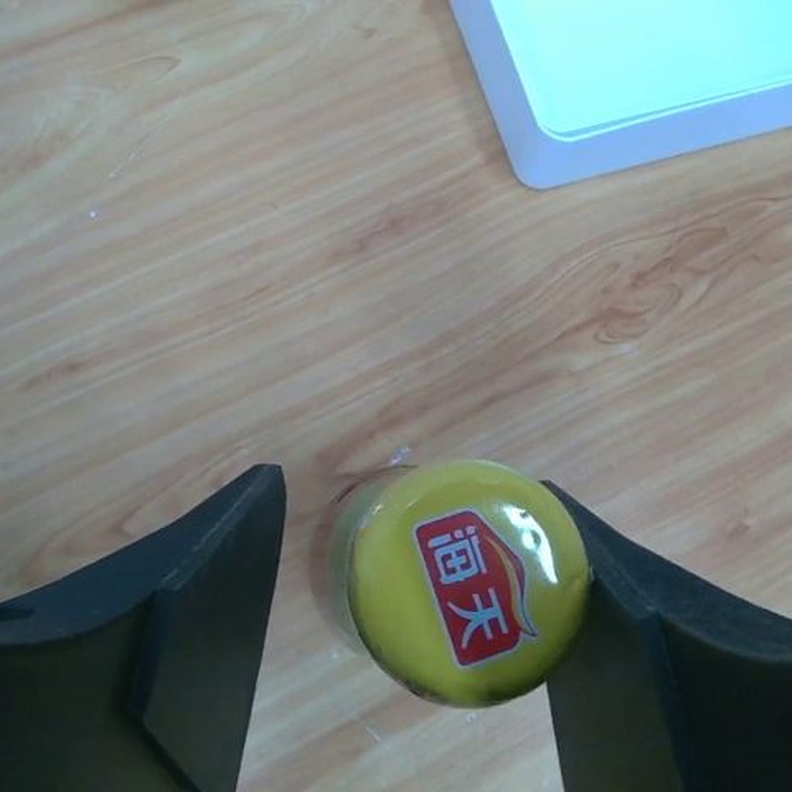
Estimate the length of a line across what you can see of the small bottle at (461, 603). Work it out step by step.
Real span ≈ 3.4 cm
Endpoints: (455, 462), (466, 705)
Span in pixels = √((466 − 455)² + (705 − 462)²) = 243 px
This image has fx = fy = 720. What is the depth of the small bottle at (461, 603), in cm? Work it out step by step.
Depth = focal length × real span ÷ span in pixels = 720 × 3.4 ÷ 243 = 10.1 cm
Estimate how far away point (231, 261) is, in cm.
29.8
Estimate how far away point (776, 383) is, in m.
0.308
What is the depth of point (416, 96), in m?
0.322
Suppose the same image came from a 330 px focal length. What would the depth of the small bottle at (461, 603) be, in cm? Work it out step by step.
Depth = focal length × real span ÷ span in pixels = 330 × 3.4 ÷ 243 = 4.6 cm
